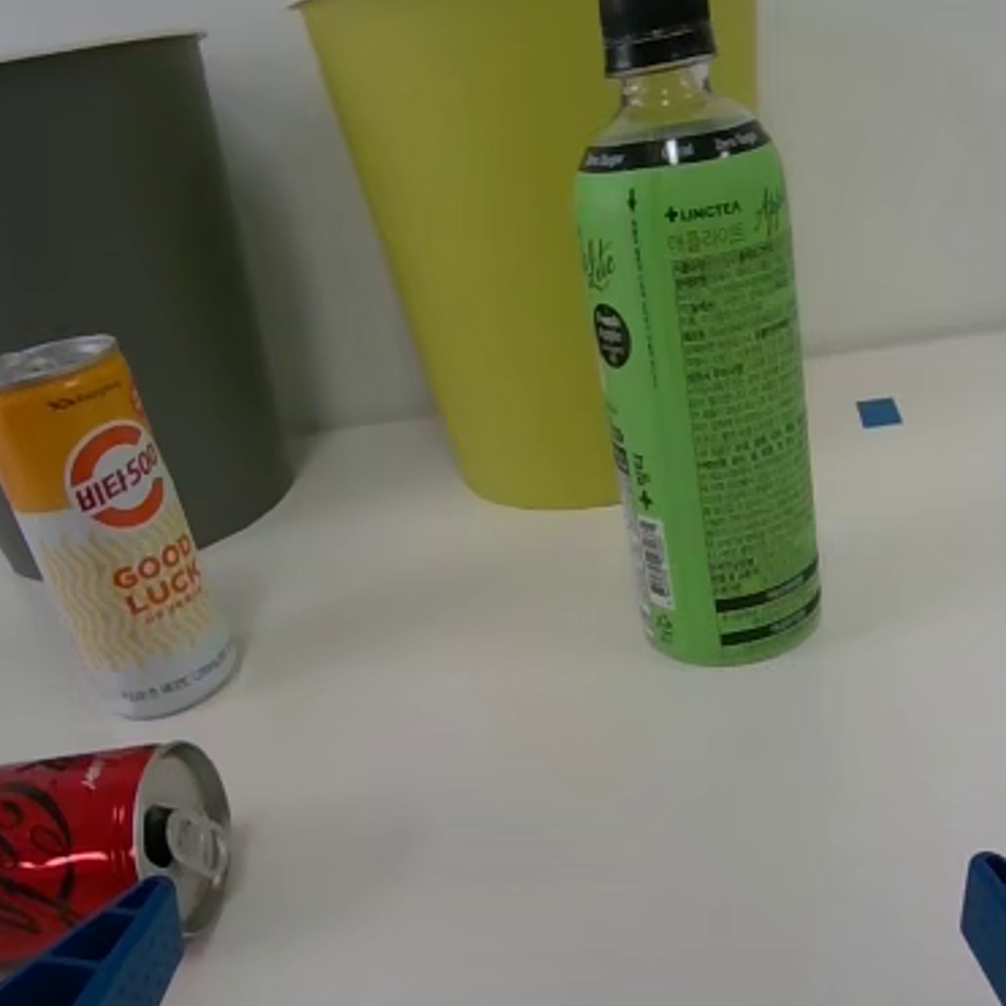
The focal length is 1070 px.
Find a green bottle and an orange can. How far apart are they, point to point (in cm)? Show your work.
Green bottle: at (698, 367), depth: about 30.9 cm
Orange can: at (120, 524), depth: about 36.5 cm
Difference in the image plane: about 19.7 cm
Depth difference = 36.5 - 30.9 = 5.6 cm
Distance = sqrt(difference in the image plane^2 + depth difference^2) = sqrt(19.7^2 + 5.6^2) = 20.5 cm
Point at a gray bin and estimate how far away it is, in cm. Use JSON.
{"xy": [93, 261], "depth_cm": 46.2}
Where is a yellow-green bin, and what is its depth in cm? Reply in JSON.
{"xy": [497, 183], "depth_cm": 42.3}
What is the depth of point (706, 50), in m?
0.29
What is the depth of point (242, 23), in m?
0.56
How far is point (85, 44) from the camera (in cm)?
43.0
